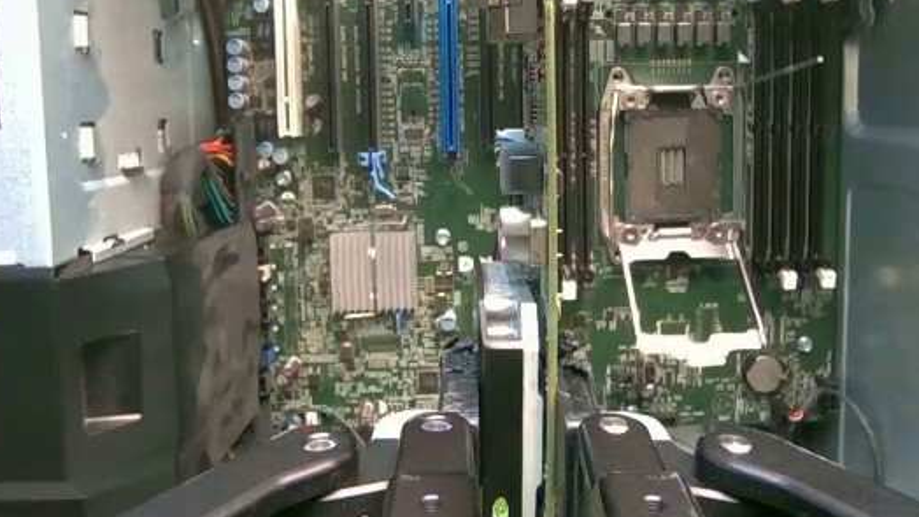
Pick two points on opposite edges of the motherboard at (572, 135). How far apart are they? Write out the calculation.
Physical size: about 30.8 cm
Endpoints: (258, 140), (836, 132)
Apparent size = sqrt((836 - 258)^2 + (140 - 132)^2) = 578 px
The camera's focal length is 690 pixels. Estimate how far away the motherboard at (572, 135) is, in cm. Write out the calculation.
Depth = focal length * physical size / apparent size = 690 * 30.8 / 578 = 36.8 cm
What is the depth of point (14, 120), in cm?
21.6
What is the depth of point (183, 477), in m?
0.261
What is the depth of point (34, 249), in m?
0.218
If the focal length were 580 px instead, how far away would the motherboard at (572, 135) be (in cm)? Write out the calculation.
Depth = focal length * physical size / apparent size = 580 * 30.8 / 578 = 30.9 cm
